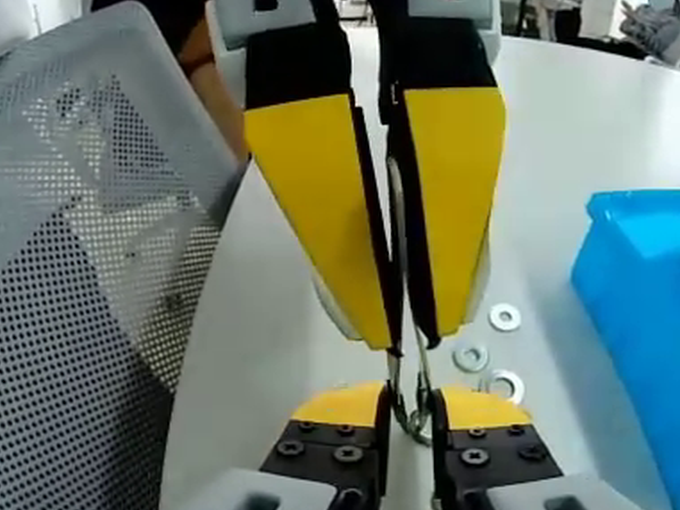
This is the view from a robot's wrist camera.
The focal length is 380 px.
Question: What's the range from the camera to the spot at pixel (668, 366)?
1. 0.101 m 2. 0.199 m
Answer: 1

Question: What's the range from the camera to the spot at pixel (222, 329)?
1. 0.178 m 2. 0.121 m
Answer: 1

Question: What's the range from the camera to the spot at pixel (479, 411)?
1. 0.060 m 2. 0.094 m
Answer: 2

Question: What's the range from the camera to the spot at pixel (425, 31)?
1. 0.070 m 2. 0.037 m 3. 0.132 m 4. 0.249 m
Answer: 1

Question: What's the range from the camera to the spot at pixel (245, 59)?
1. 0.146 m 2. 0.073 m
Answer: 2

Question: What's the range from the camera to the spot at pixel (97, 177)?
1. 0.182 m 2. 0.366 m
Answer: 1

